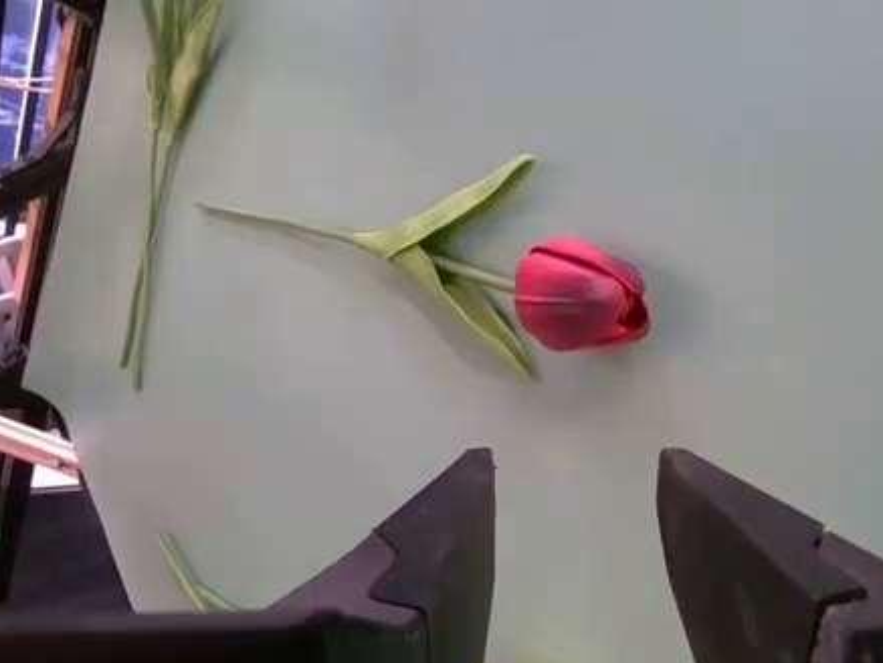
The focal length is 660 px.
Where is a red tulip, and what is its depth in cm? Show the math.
Location: (578, 296)
Edges: (513, 302), (643, 284)
Span in pixels = √((643 − 513)² + (302 − 284)²) = 131 px
True span ≈ 4.0 cm
Depth = focal length × true span / span in pixels = 660 × 4.0 / 131 = 20.2 cm
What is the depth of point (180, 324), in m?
0.428
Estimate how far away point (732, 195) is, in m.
0.189
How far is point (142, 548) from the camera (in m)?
0.461
